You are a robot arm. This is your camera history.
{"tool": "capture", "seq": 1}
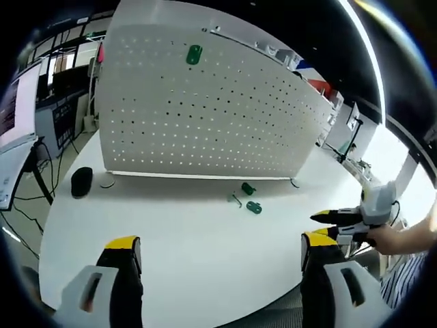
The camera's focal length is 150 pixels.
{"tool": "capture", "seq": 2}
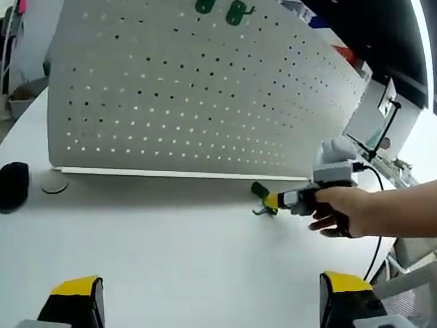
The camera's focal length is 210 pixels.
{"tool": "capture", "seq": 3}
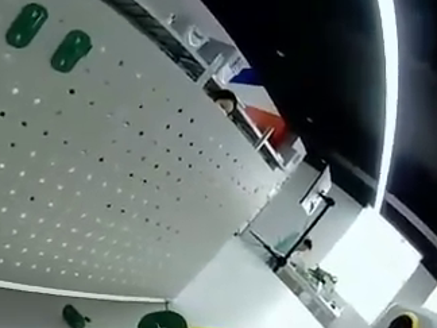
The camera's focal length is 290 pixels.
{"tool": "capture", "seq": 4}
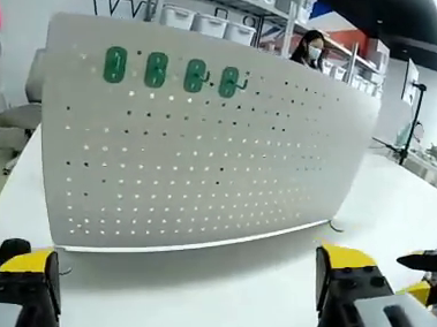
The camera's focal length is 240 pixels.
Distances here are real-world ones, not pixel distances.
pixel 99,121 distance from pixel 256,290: 0.38 m
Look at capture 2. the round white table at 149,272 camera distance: 0.22 m
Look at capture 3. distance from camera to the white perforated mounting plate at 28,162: 0.25 m
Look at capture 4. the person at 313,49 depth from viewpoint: 1.69 m
